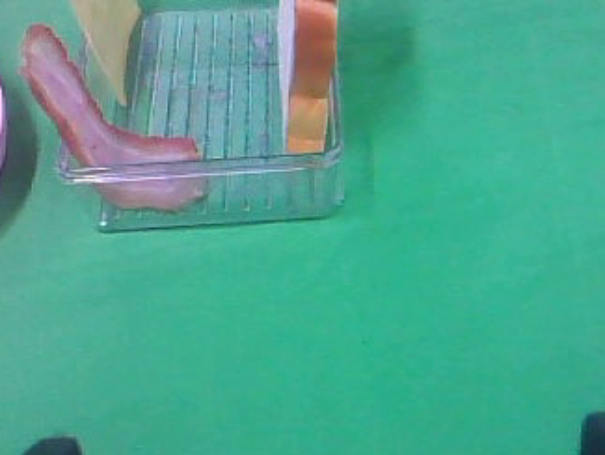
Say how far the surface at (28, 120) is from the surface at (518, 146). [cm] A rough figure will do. 27 cm
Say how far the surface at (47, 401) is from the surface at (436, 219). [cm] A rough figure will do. 20 cm
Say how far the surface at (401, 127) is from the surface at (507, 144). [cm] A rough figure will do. 6 cm
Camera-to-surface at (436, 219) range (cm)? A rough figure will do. 46 cm
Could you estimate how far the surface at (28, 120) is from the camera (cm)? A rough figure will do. 52 cm
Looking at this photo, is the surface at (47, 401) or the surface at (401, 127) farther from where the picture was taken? the surface at (401, 127)
